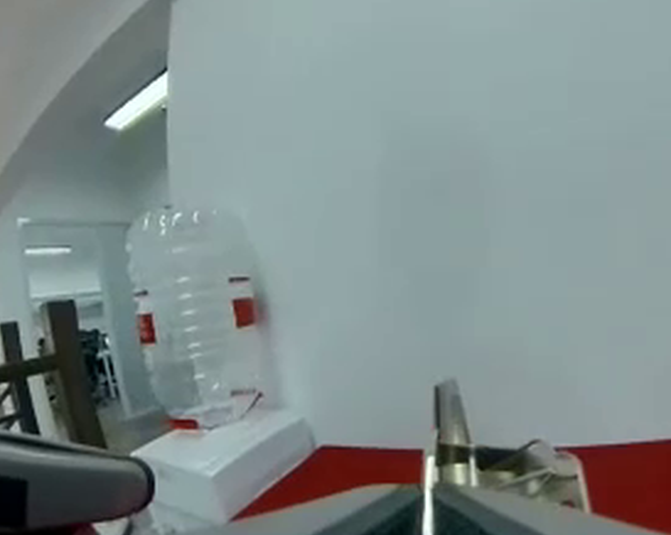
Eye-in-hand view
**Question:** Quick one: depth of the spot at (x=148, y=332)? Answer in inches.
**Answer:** Approximately 28 inches.

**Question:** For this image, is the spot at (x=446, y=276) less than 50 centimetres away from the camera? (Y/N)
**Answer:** N.

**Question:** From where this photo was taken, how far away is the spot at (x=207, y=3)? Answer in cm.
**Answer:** Approximately 100 centimetres.

